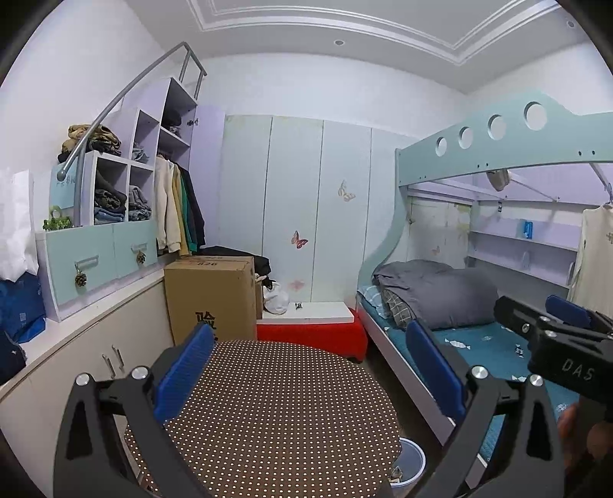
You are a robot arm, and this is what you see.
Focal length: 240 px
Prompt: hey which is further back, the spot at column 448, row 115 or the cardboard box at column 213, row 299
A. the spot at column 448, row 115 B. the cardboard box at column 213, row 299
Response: A. the spot at column 448, row 115

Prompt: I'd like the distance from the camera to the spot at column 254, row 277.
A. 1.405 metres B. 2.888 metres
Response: A. 1.405 metres

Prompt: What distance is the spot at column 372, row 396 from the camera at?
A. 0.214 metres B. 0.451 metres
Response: B. 0.451 metres

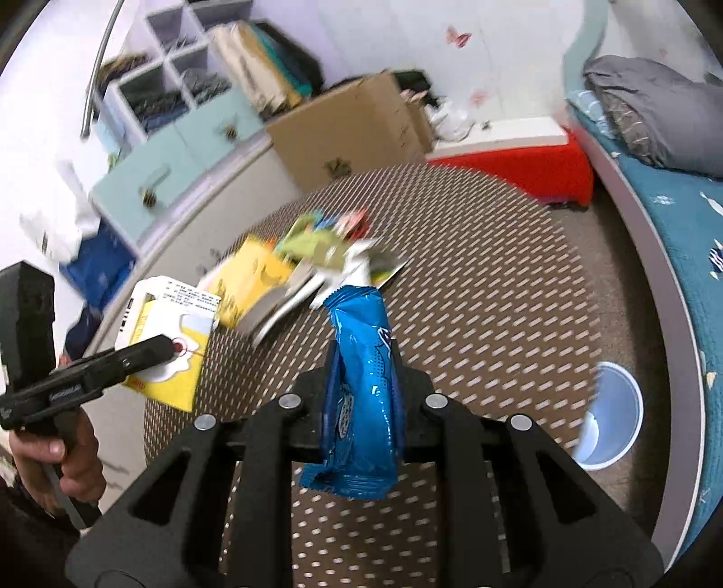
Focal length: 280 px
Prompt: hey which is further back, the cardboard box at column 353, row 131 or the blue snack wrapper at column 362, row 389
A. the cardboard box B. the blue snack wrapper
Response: A. the cardboard box

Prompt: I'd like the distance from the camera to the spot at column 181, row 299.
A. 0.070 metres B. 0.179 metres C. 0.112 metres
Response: B. 0.179 metres

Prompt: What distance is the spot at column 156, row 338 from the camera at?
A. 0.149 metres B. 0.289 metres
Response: A. 0.149 metres

